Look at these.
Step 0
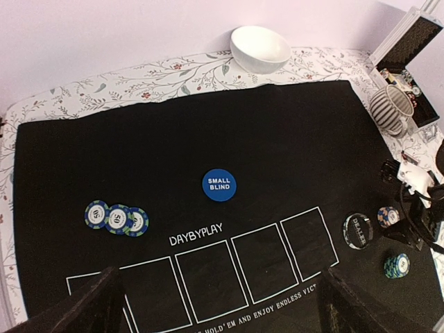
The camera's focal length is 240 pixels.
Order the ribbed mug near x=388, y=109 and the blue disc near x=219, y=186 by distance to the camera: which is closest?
the blue disc

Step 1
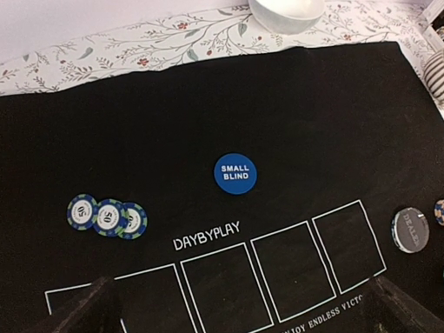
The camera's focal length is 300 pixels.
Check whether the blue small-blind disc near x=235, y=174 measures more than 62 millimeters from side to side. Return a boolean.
false

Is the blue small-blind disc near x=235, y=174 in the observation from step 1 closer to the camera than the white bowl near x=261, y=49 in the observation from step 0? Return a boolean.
true

